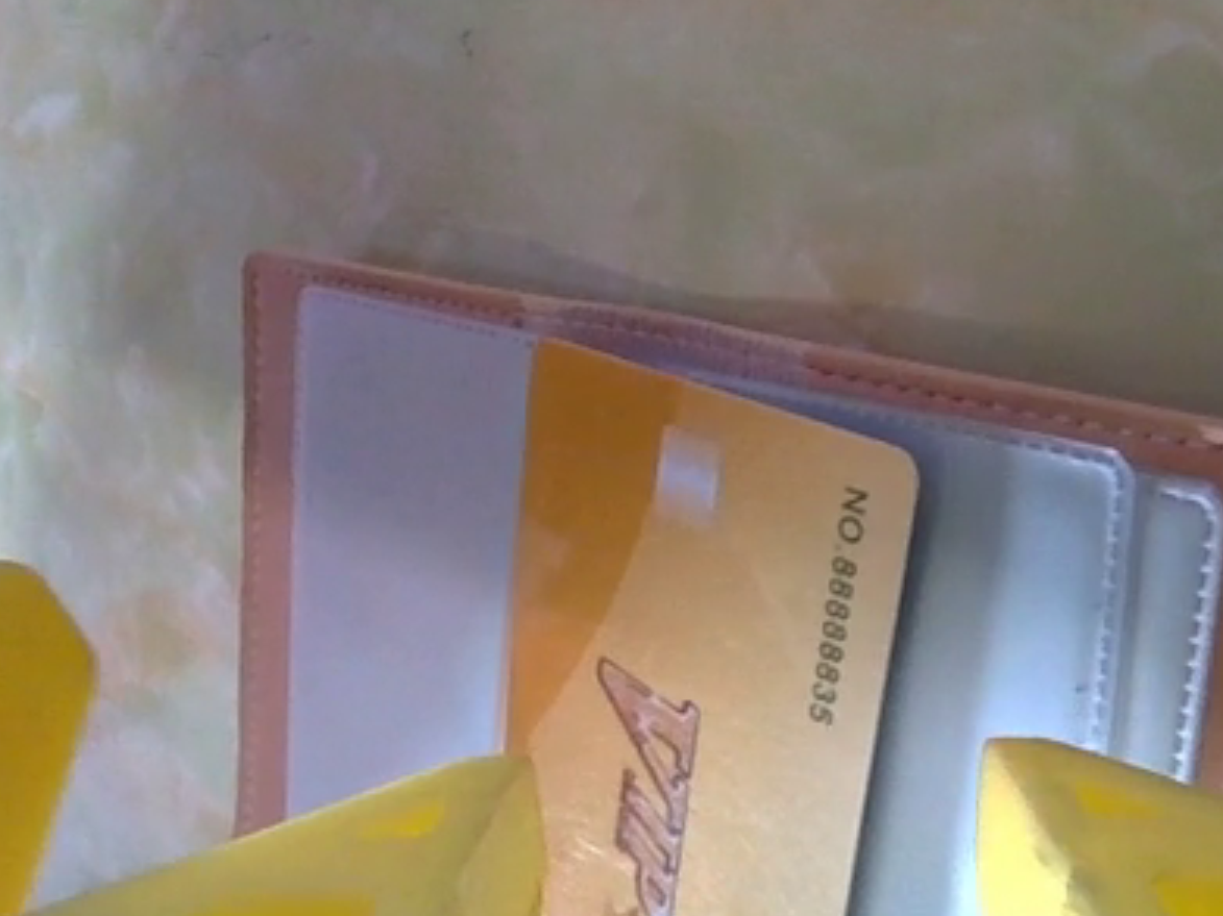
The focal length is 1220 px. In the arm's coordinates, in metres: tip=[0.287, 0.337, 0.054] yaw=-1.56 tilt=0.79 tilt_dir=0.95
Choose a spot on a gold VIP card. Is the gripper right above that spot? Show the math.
Gold VIP card: at (708, 536)
Where the gripper would land: (974, 694)
Gap right in the picture ~ -0.030 m
Gap up in the picture ~ 0.013 m
Picture right, in the arm's axes = (cos(yaw), sin(yaw)) = (cos(-1.56), sin(-1.56)) = (0.011, -1.000)
Picture up, in the arm's axes = (-sin(yaw), cos(yaw)) = (1.000, 0.011)
Move = gap right * picture right + gap up * picture up = -0.030 * (0.011, -1.000) + 0.013 * (1.000, 0.011) = (0.013, 0.030) m
Goal = tip + move = (0.287, 0.337) + (0.013, 0.030) = (0.300, 0.367) m
Distance to move = sqrt(0.013**2 + 0.030**2) = 0.033 m
Lined up (within 0.02 m)? 0.033 >= 0.02, so no
